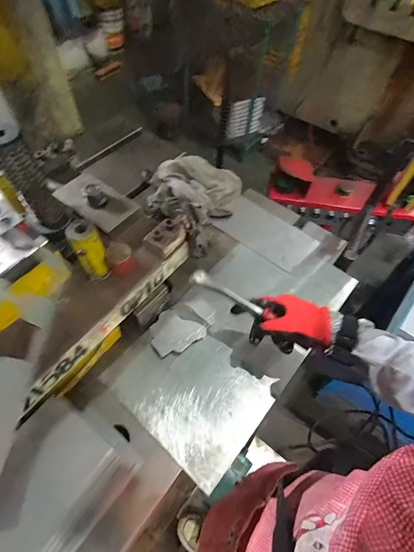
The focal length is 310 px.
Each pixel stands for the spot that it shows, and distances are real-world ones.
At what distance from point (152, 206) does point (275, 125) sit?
2312 millimetres

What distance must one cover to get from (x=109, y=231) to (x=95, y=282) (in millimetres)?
92

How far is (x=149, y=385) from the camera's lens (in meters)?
0.534

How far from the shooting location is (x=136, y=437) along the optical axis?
0.494m

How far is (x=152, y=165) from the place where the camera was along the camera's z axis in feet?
3.700

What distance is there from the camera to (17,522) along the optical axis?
0.371m

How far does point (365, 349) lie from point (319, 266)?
31.1 centimetres

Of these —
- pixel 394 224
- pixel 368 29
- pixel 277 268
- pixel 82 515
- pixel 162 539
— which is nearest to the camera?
pixel 82 515

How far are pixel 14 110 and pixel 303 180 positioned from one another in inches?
34.95

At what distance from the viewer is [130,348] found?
565mm

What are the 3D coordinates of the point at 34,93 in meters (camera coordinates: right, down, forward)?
(-0.426, -0.452, 0.762)

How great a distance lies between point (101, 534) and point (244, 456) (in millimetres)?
865

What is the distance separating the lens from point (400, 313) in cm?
129.7

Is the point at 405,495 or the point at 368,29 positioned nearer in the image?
the point at 405,495

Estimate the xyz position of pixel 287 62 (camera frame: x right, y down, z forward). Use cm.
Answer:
(60.9, -161.6, 232.7)

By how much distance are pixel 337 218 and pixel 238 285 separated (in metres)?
0.740

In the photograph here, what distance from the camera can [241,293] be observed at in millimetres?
654

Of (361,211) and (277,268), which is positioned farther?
(361,211)

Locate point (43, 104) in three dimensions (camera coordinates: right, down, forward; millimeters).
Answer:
(-419, -440, 790)

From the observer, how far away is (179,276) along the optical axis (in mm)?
659

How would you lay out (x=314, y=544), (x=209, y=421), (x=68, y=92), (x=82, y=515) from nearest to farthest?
(x=314, y=544)
(x=82, y=515)
(x=209, y=421)
(x=68, y=92)

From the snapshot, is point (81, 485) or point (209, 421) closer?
point (81, 485)

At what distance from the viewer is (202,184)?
0.762 m
